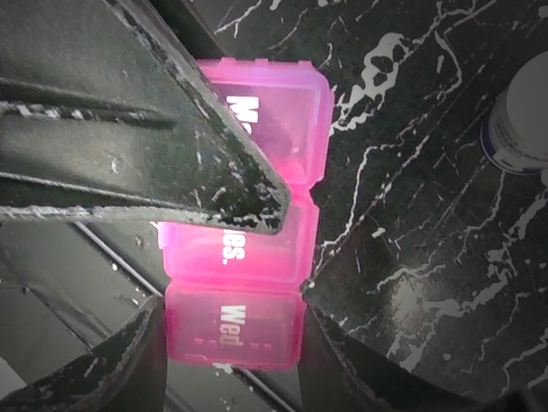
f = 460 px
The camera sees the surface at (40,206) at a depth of 9.5 centimetres.
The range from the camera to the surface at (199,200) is 10.6 centimetres.
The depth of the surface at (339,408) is 8.4 centimetres.
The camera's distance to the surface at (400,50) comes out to 31.3 centimetres.
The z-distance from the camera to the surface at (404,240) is 29.7 centimetres.
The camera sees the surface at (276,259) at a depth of 12.1 centimetres.
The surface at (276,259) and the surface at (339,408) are 4.6 centimetres apart.
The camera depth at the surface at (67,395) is 7.1 centimetres.
